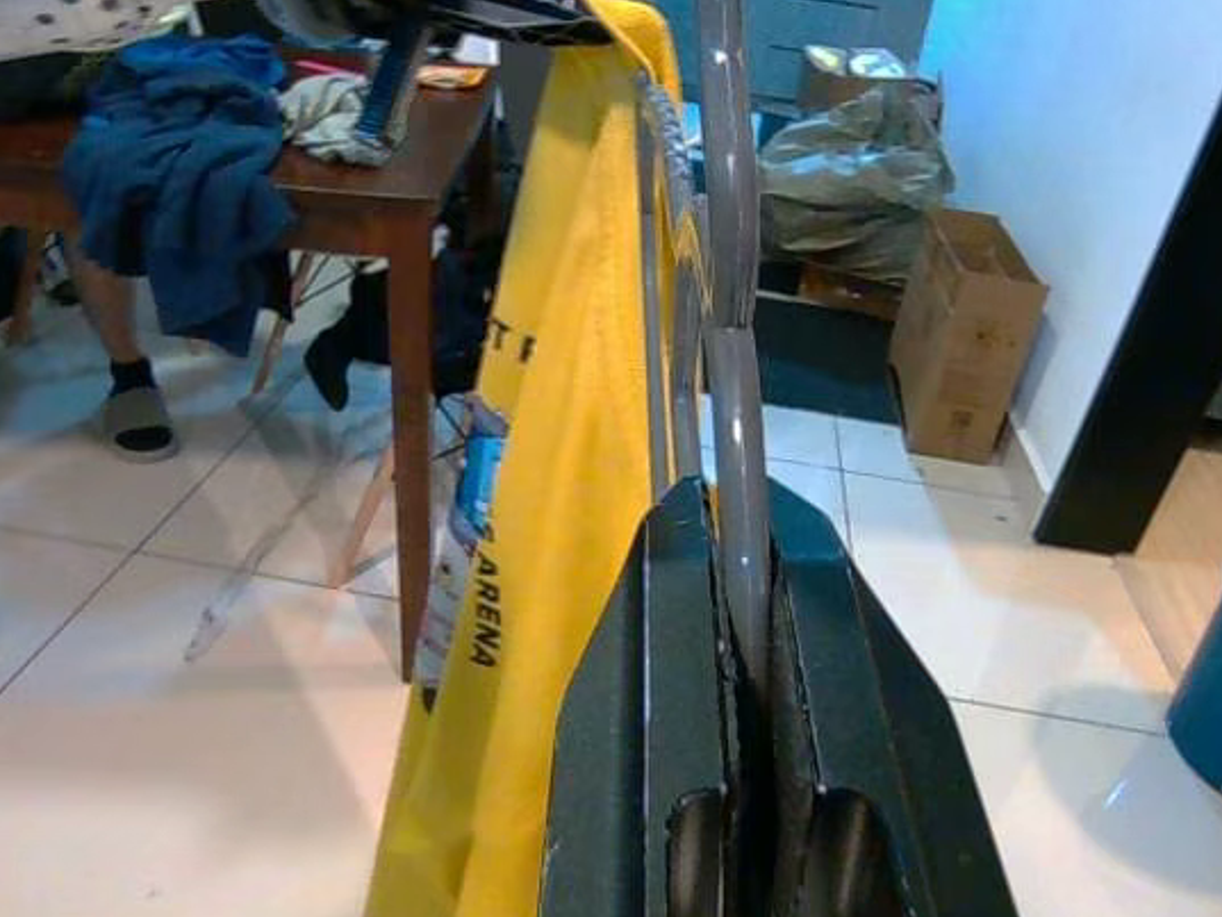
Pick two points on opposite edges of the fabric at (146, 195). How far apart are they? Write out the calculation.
Physical span ≈ 19.3 cm
Opposite edges: (71, 195), (281, 195)
Apparent span = 281 - 71 = 210 px
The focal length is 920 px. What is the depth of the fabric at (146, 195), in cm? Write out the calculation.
Depth = focal length · physical span / apparent span = 920 · 19.3 / 210 = 84.6 cm
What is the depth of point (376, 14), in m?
0.28
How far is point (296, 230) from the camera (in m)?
0.91
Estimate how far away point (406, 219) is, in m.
0.91
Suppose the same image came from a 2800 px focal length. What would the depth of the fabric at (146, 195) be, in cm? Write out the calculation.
Depth = focal length · physical span / apparent span = 2800 · 19.3 / 210 = 257.3 cm
